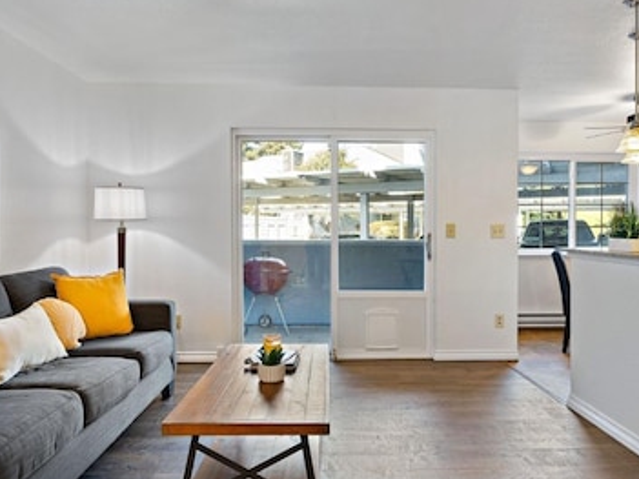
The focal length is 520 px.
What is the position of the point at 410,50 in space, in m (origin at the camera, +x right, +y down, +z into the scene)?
(0.64, -1.33, 3.62)

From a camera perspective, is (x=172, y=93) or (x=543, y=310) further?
(x=543, y=310)

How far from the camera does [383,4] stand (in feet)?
9.54

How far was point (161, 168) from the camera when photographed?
4.55m

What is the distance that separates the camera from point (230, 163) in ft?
15.0

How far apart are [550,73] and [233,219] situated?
2920 millimetres

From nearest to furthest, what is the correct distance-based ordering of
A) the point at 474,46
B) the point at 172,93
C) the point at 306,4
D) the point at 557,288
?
the point at 306,4, the point at 474,46, the point at 172,93, the point at 557,288

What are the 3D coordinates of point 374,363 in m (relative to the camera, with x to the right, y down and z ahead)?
(0.49, 1.10, 4.55)

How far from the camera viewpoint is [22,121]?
3.58 metres

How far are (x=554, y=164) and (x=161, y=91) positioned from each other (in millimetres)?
4535

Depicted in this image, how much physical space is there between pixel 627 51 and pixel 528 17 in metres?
1.10

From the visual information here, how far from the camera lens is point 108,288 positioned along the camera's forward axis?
3426 millimetres

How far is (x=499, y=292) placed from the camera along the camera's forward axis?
462 cm

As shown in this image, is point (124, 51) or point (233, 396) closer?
point (233, 396)

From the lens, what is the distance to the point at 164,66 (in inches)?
161

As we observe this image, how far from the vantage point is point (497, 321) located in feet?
15.2

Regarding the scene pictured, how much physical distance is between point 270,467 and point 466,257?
114 inches

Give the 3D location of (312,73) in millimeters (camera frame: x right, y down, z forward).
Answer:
(-56, -1337, 4192)

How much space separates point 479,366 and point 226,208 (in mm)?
2583

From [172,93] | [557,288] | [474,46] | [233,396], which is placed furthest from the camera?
[557,288]

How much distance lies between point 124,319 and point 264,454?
151 centimetres

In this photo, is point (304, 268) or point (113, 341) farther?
point (304, 268)

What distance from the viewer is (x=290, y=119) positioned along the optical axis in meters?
4.59
